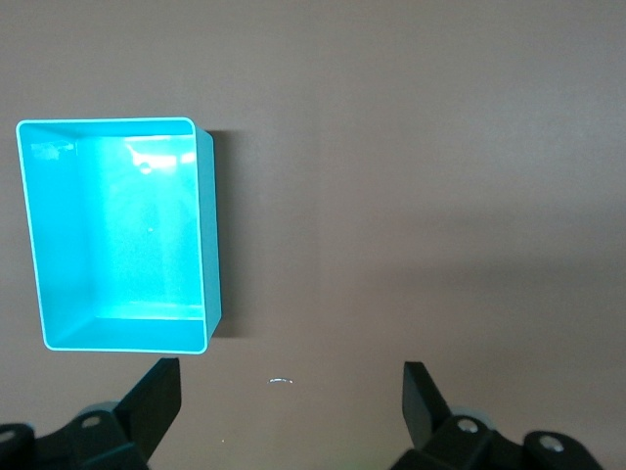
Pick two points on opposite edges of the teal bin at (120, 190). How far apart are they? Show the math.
Real size: about 25.4 cm
Opposite edges: (31, 240), (216, 232)
Size in the image = sqrt((216 - 31)^2 + (240 - 232)^2) = 185 px
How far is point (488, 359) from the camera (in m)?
0.620
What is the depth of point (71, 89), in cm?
58.0
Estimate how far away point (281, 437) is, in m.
0.662
